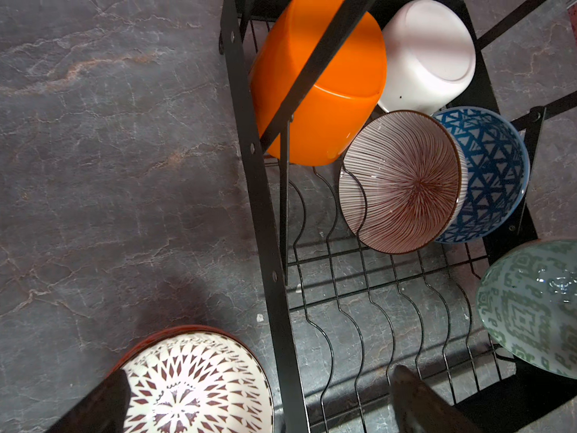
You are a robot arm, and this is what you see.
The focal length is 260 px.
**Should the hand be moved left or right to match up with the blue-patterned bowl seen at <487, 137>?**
right

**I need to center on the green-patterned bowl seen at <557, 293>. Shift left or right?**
right

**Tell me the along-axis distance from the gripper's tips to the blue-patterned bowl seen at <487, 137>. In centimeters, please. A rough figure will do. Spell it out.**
seventeen centimetres

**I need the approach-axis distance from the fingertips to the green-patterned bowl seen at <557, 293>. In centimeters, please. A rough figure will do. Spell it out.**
thirteen centimetres

